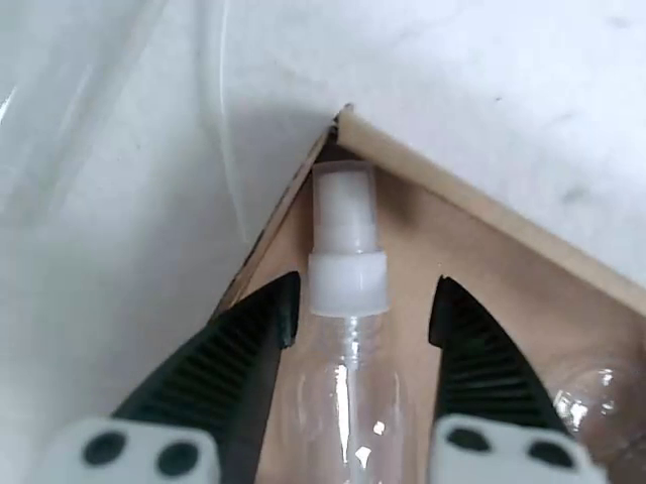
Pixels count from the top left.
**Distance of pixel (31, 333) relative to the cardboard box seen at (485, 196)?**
17.2 cm

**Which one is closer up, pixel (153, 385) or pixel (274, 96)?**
pixel (153, 385)

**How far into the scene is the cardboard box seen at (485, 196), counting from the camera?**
15.7 cm

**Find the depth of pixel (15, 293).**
16.6 cm

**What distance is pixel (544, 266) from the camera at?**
16.0 cm

